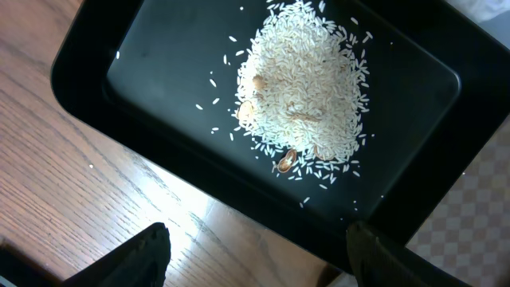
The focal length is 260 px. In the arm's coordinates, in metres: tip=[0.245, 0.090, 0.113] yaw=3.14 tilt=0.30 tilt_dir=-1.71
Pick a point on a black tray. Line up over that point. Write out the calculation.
Black tray: pixel (440, 64)
Where the gripper would land: (249, 161)
Error right in the picture ≈ 0.150 m
Error up in the picture ≈ 0.080 m
Picture right, in the arm's axes = (cos(yaw), sin(yaw)) = (cos(3.14), sin(3.14)) = (-1.000, 0.002)
Picture up, in the arm's axes = (-sin(yaw), cos(yaw)) = (-0.002, -1.000)
Move = error right × picture right + error up × picture up = 0.150 × (-1.000, 0.002) + 0.080 × (-0.002, -1.000) = (-0.150, -0.080) m
Target = tip + move = (0.245, 0.090) + (-0.150, -0.080) = (0.095, 0.010) m
Distance to move = √((-0.150)² + (-0.080)²) = 0.170 m
Lined up already (within 0.02 m)? 0.170 ≥ 0.02, so no
